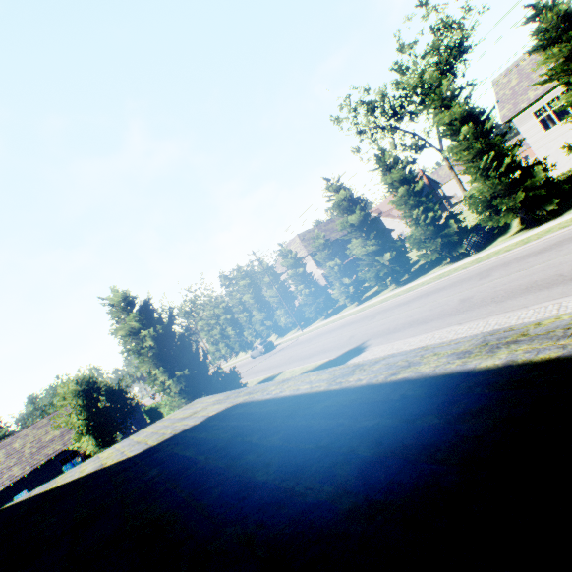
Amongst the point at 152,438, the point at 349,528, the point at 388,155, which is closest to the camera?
the point at 349,528

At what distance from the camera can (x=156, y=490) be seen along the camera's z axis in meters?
2.64

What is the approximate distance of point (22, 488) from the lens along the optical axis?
2994 centimetres

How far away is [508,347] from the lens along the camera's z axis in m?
2.65

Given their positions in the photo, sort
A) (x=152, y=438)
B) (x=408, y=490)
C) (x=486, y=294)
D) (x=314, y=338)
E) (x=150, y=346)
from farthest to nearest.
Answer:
1. (x=314, y=338)
2. (x=150, y=346)
3. (x=486, y=294)
4. (x=152, y=438)
5. (x=408, y=490)

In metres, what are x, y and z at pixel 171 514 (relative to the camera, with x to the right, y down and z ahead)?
(-0.74, 1.48, 2.01)

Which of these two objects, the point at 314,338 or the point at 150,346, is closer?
the point at 150,346

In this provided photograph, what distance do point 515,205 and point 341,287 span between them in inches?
672

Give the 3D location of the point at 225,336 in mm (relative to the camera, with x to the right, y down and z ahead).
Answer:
(-11697, 9741, 60121)

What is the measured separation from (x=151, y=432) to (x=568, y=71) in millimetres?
25038

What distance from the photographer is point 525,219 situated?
69.6 ft

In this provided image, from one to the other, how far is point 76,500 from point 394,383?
148 inches

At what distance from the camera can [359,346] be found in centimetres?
1805

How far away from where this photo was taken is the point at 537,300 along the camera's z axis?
10781mm

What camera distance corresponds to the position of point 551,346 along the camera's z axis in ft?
7.44

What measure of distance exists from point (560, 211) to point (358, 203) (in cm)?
1409

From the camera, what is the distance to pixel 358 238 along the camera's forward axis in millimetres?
30122

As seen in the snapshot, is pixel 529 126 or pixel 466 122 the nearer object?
pixel 466 122

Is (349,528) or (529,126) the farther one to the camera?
(529,126)

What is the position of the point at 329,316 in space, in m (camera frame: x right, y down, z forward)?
(5.16, 3.69, 37.64)

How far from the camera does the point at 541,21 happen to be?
58.0ft

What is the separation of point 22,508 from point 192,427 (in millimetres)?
2484

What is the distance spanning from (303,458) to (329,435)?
0.99 feet
